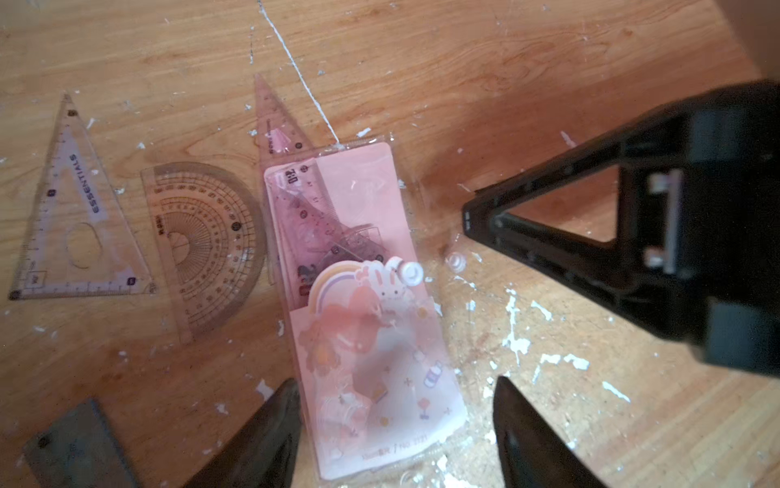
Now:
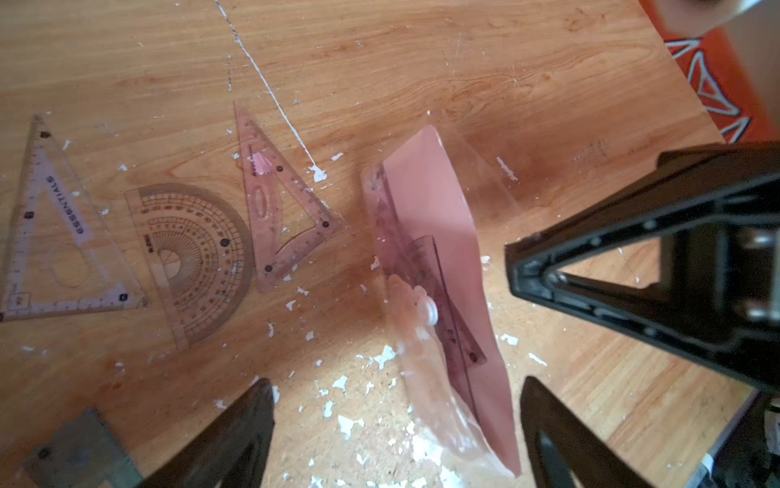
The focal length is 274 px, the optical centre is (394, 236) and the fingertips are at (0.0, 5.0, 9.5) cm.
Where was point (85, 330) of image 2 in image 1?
[93, 314]
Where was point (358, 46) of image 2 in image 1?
[392, 9]
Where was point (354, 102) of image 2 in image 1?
[386, 71]
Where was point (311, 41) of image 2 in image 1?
[340, 7]
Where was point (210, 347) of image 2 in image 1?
[214, 342]
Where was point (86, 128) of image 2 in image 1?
[110, 106]
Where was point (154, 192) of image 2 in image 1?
[169, 171]
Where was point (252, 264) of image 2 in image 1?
[263, 251]
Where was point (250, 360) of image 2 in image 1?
[257, 361]
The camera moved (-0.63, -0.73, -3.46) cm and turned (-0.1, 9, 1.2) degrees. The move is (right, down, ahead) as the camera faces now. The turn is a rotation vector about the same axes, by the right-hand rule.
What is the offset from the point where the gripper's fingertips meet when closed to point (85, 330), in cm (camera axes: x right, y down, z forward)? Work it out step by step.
Same point in image 1: (93, 314)
Lens distortion: small
Without the rotation = (93, 314) rotated by (0.1, -9, -1.2) degrees = (-20, 339)
Shift in x = -20 - 85 = -105 px
Pixels from centre = -20 - 394 = -414 px
Depth = (focal length · move right - pixels from centre · move ahead) / shift = (274 · (-0.63) - (-414) · (-3.46)) / (-105) = (-172.62 - 1432.44) / (-105) = -1605.06 / (-105) = 15.3 cm
Right of the camera ≈ -17.3 cm
Down from the camera ≈ 4.9 cm
From the fingertips = (right, down, depth) - fingertips = (-17.3, 4.9, 15.3) - (0.0, 5.0, 9.5) = (-17.3, -0.1, 5.8) cm
Would closing now pinch that exact spot? no
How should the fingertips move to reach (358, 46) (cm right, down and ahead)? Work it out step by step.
Same point in image 1: (392, 9)
Lens distortion: small
Without the rotation = (392, 9) rotated by (0.1, -9, -1.2) degrees = (344, 5)
Shift in y = 5 - 46 = -41 px
Pixels from centre = 5 - 236 = -231 px
Depth = (focal length · move down - pixels from centre · move ahead) / shift = (274 · (-0.73) - (-231) · (-3.46)) / (-41) = (-200.02 - 799.26) / (-41) = -999.28 / (-41) = 24.4 cm
Right of the camera ≈ -3.2 cm
Down from the camera ≈ -15.8 cm
From the fingertips = (right, down, depth) - fingertips = (-3.2, -15.8, 24.4) - (0.0, 5.0, 9.5) = (-3.2, -20.8, 14.9) cm
Would closing now pinch that exact spot? no
